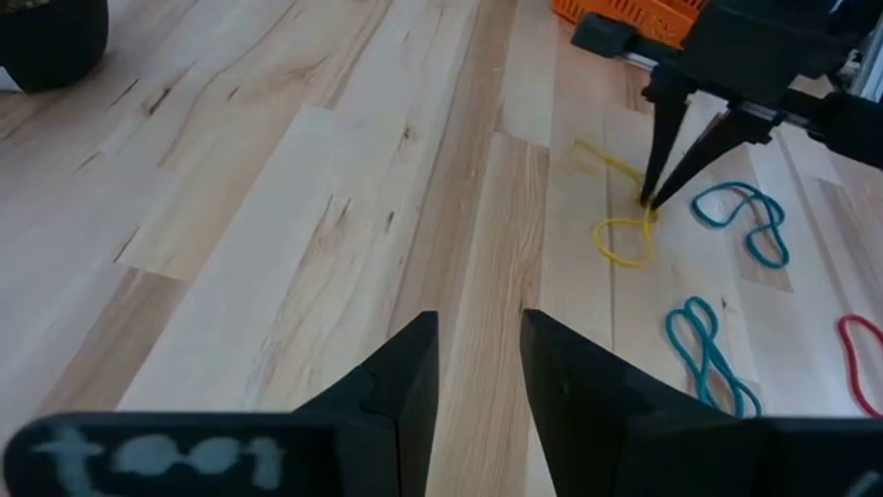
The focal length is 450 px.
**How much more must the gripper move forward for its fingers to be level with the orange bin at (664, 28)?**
About 34.4 centimetres.

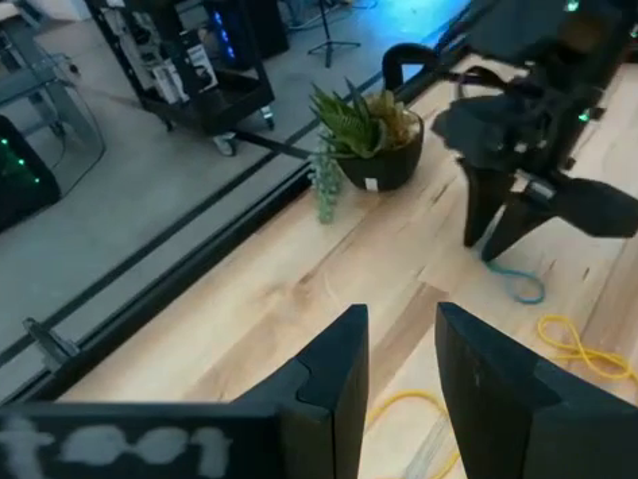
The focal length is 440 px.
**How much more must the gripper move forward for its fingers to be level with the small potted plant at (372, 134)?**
About 33.7 centimetres.

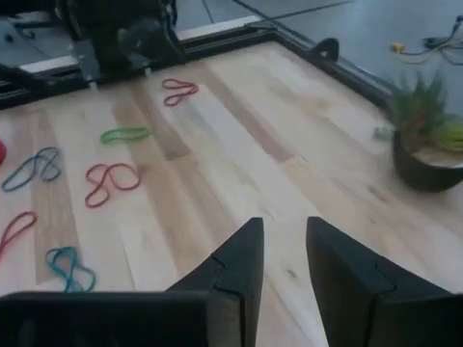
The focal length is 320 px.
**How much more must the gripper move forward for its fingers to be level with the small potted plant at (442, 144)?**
About 24.7 centimetres.

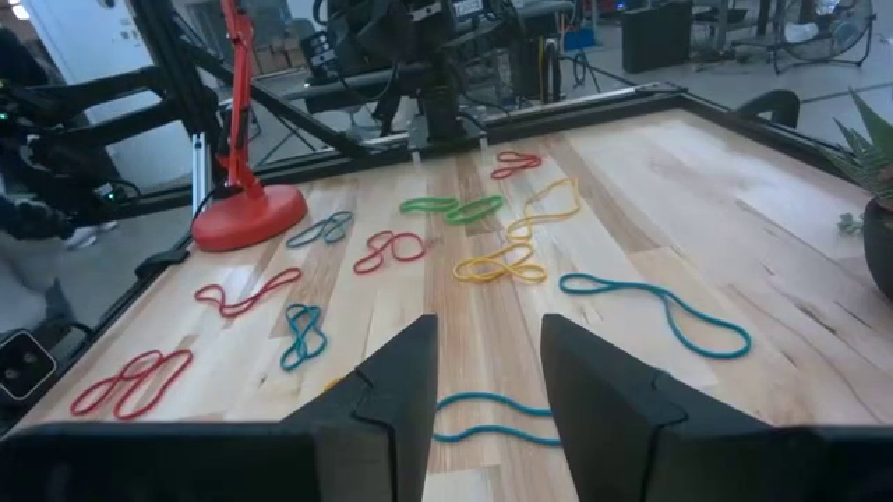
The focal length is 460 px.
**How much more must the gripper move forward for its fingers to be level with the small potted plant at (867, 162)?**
About 18.7 centimetres.

